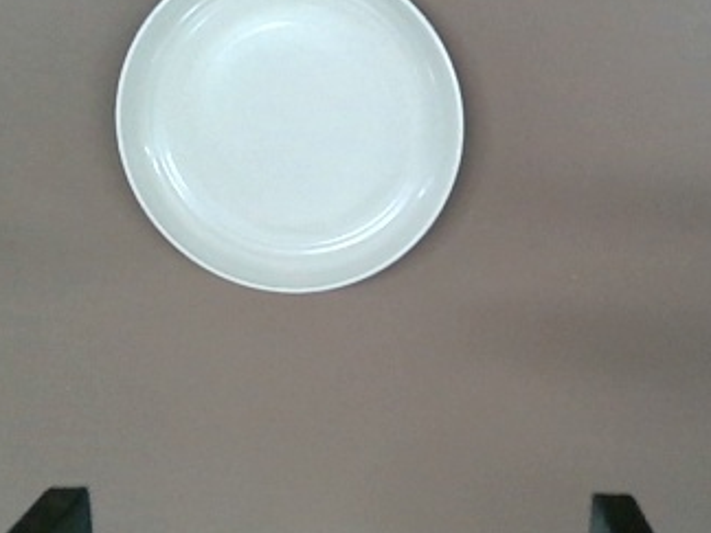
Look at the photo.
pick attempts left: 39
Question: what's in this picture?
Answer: a round, shiny white plate sits empty on a plain brownish-grey surface, with two dark gripper tips showing at the bottom corners.

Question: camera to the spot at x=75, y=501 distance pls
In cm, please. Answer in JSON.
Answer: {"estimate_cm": 15.1}

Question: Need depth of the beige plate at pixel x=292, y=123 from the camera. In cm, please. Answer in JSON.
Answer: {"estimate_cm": 50.6}

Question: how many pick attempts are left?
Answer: 39 pick attempts

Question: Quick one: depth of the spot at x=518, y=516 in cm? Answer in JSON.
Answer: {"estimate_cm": 58.8}

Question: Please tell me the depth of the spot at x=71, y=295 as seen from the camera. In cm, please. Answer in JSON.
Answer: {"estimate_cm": 55.6}

